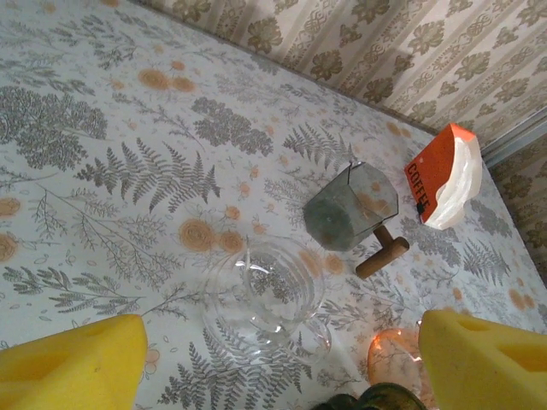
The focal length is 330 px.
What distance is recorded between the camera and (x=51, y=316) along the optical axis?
0.27 meters

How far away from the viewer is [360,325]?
1.372 feet

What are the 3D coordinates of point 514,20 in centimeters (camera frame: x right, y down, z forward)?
(44.5, -34.8, 61.8)

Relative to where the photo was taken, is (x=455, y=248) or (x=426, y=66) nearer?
(x=455, y=248)

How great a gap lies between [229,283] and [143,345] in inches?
10.72

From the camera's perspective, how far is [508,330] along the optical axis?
0.07 meters

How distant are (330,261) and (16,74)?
1.407 feet

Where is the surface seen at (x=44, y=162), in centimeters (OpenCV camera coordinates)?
(-23.3, -4.3, 33.0)

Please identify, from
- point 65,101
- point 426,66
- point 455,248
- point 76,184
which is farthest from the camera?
point 426,66

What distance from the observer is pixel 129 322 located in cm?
8.5

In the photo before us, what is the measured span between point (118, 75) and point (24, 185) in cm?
19.6

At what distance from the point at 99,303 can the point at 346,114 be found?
21.40 inches

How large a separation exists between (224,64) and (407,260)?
436mm

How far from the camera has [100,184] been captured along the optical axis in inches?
13.66

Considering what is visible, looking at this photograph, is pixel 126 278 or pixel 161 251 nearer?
pixel 126 278

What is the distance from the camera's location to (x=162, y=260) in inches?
13.35

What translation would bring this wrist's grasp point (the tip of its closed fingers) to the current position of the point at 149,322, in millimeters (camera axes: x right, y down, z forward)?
(-118, 73, 211)

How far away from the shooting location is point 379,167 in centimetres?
61.9

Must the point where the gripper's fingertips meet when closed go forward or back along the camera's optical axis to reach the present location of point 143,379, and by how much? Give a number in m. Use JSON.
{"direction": "forward", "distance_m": 0.187}

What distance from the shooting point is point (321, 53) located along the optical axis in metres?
0.66

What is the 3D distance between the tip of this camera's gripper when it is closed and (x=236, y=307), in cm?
27.2

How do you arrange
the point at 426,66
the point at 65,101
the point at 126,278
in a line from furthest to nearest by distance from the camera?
the point at 426,66
the point at 65,101
the point at 126,278

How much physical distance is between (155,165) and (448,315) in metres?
0.37

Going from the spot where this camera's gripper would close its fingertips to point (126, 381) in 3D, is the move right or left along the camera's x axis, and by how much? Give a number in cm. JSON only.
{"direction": "left", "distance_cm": 4.0}

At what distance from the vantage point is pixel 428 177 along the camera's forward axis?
593 millimetres

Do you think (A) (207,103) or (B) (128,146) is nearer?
(B) (128,146)

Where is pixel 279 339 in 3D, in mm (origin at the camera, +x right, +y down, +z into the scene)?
(3, 144, 357)
